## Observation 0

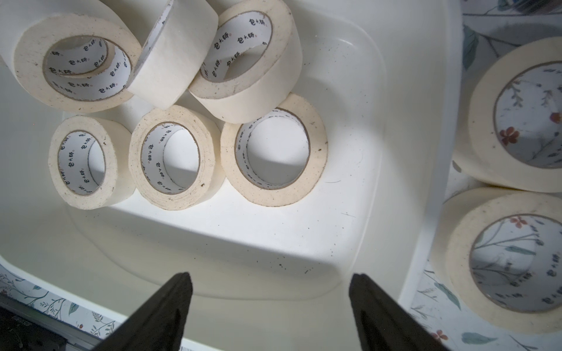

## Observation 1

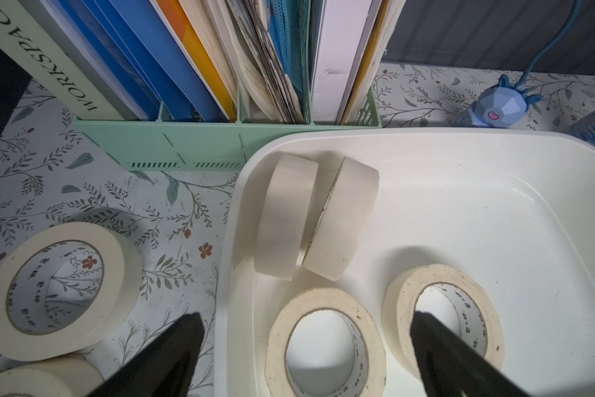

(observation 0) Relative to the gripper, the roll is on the left.
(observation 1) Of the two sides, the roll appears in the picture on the left.
